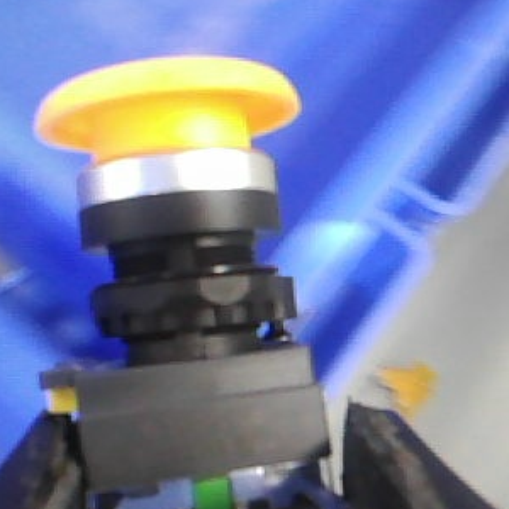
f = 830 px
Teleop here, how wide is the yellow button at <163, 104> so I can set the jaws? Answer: about 1.3 cm
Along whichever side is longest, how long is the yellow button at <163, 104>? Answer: about 3.8 cm
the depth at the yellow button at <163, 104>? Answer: about 11.3 cm
